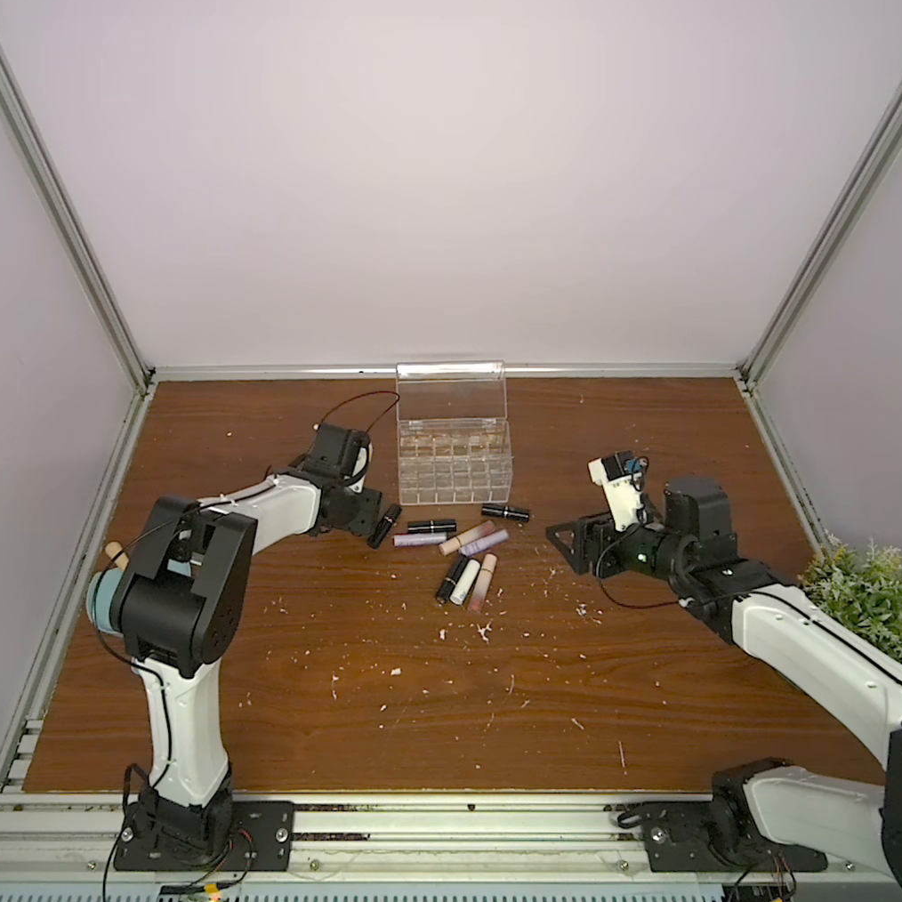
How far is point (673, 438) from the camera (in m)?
1.149
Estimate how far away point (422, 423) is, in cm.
103.9
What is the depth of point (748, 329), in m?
1.174
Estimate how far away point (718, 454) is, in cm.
113.5
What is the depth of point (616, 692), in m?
0.862
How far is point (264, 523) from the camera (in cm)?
62.7
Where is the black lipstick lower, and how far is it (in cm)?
(458, 561), 96.7 cm
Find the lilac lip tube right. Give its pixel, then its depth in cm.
(495, 538), 99.1 cm
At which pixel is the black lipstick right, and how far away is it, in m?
(489, 508), 1.030 m
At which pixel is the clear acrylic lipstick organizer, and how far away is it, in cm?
(454, 432), 108.3 cm
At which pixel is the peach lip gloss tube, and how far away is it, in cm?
(450, 545), 98.4 cm
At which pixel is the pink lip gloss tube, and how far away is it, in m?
(485, 579), 0.951 m
